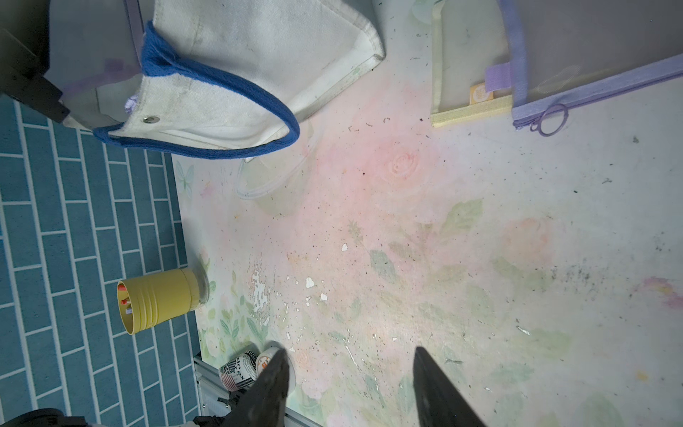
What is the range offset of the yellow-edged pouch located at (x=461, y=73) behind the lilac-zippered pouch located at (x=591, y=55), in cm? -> 5.5 centimetres
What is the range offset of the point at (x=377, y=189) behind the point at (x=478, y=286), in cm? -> 5.9 centimetres
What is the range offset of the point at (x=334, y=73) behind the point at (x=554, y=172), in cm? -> 9.5 centimetres
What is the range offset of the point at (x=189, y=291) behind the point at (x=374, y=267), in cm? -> 25.5 centimetres
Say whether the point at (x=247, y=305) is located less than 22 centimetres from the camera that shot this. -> nope
